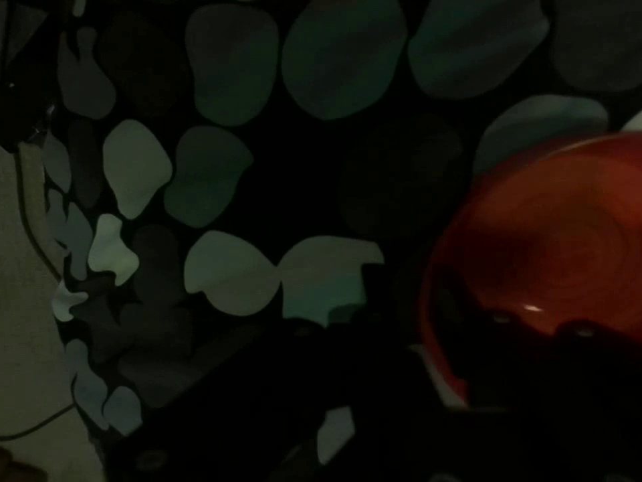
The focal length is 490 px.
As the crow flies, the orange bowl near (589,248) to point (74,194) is 0.306 m.
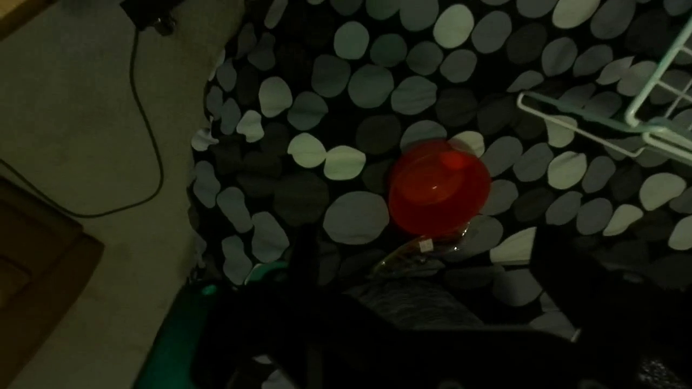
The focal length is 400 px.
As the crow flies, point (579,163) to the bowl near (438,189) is 0.190 m.
